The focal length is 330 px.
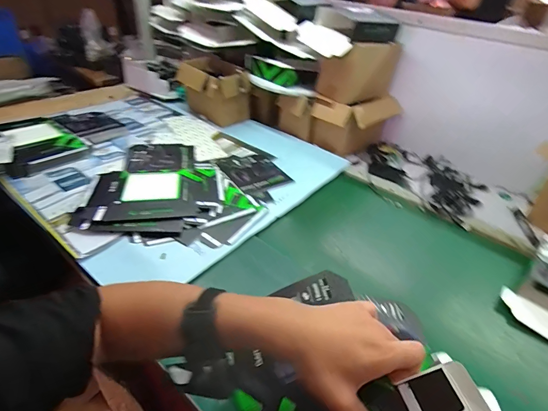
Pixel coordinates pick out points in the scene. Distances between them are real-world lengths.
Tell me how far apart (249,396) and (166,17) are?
1.353 metres

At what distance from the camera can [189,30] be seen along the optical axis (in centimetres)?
131.4

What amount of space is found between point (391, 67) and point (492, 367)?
835mm

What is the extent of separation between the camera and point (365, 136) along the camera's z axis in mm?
1062

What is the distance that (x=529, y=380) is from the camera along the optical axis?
54.2 cm

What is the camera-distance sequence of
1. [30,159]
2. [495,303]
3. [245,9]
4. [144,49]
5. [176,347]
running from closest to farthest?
[176,347] → [495,303] → [30,159] → [245,9] → [144,49]

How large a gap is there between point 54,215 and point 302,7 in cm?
96.1

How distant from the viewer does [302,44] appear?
42.70 inches

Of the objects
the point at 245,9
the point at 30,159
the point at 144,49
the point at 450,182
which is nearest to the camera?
the point at 30,159

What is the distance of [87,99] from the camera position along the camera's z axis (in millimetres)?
1243

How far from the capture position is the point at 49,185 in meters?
0.790

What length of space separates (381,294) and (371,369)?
1.255ft

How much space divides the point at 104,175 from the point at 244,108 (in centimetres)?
56.7

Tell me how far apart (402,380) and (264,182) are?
2.073 feet

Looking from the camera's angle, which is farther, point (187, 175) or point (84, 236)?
point (187, 175)

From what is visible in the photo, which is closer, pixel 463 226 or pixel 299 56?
pixel 463 226

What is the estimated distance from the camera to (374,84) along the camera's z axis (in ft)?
3.409

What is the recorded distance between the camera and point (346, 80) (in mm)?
992

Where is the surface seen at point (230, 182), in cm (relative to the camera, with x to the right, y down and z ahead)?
(-11.5, -6.1, 87.6)

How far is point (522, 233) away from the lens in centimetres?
80.8

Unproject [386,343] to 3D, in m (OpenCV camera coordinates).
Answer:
(0.106, 0.130, 0.313)

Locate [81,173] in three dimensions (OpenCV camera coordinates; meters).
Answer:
(-0.487, -0.081, 0.836)

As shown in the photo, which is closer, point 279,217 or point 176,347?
point 176,347
